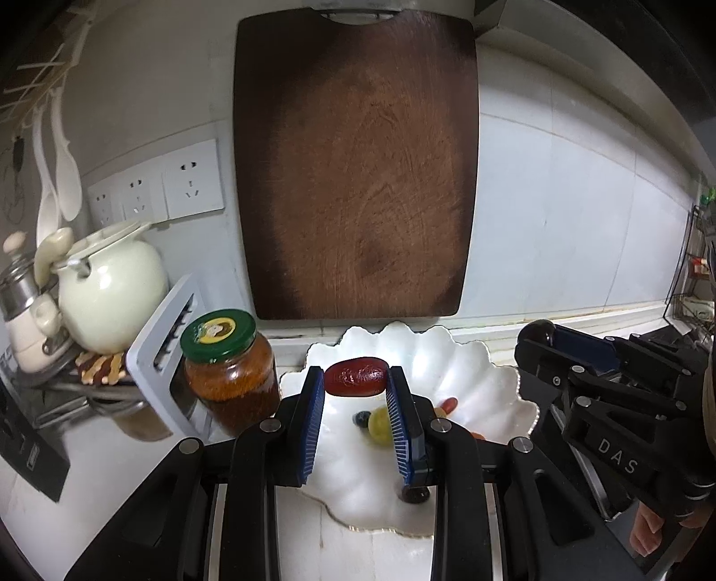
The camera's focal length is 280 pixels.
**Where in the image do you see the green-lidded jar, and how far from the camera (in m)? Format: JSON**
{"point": [228, 366], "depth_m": 0.236}

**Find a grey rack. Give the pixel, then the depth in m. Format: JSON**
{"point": [161, 357], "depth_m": 0.234}

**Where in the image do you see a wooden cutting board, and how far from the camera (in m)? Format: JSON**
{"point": [358, 165], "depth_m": 0.261}

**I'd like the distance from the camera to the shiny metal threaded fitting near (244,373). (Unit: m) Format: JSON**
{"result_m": null}

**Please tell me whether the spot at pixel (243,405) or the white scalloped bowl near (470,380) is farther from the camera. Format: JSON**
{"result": "white scalloped bowl near (470,380)"}

